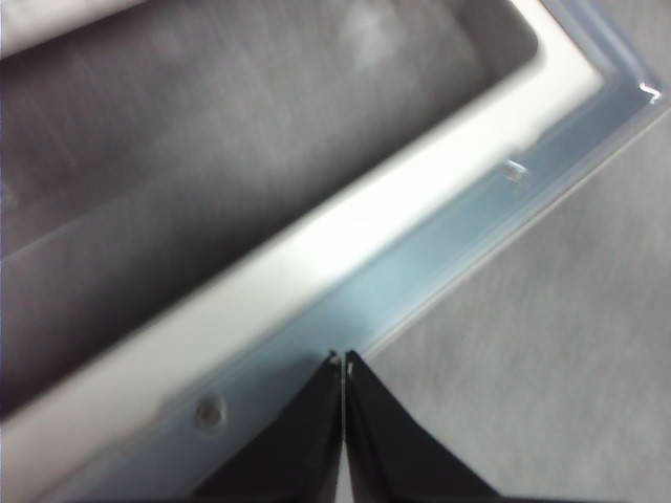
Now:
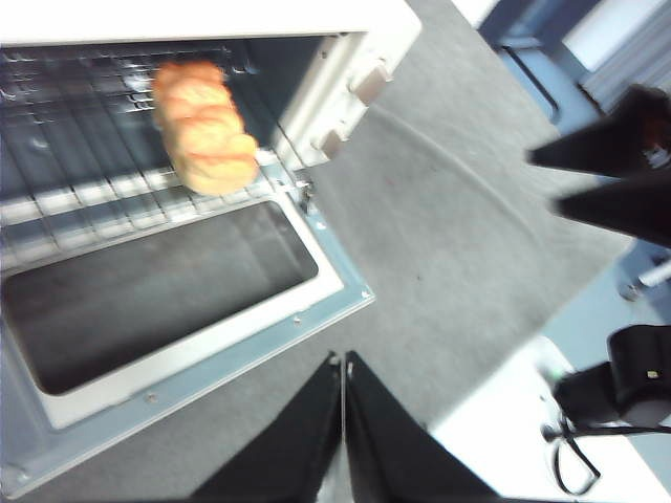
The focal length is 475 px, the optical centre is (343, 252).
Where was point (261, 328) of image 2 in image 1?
[441, 200]
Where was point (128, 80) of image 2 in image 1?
out of view
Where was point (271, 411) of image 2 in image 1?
[469, 362]
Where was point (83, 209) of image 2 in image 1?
out of view
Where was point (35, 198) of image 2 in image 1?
out of view
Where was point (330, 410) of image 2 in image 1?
on the gripper
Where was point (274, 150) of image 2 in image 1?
out of view
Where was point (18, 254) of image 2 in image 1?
out of view
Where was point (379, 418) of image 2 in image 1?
on the gripper
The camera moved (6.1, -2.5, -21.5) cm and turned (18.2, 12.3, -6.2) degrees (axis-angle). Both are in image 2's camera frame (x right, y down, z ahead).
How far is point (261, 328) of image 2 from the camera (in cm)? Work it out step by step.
Match in image 1: (441, 200)
Lens distortion: small
Corrected for the turn = (441, 200) rotated by (-18.2, -12.3, 6.2) degrees = (335, 358)
Disparity in x = 335 - 261 = 74 px
Pixels from centre = 335 - 343 = -8 px
Depth = (focal length · move right - pixels from centre · move ahead) / disparity = (475 · 6.1 - (-8) · (-21.5)) / 74 = (2897.5 - 172) / 74 = 2725.5 / 74 = 36.8 cm
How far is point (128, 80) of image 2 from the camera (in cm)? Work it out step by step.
Match in image 1: out of view, so can't triangulate
Depth by eye ≈ 42.5 cm
